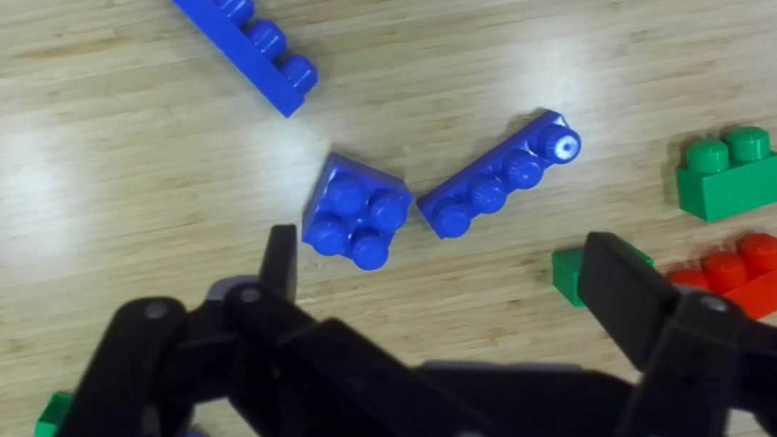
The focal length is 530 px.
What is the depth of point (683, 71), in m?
0.406
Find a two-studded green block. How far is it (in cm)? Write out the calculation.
Location: (732, 175)
Edge pixels: (720, 140), (741, 213)
Size in pixels = √((741 − 720)² + (213 − 140)²) = 76 px
True size ≈ 6.0 cm
Depth = focal length × true size ÷ size in pixels = 530 × 6.0 ÷ 76 = 41.8 cm
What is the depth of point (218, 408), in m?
0.472
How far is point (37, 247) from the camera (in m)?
0.413
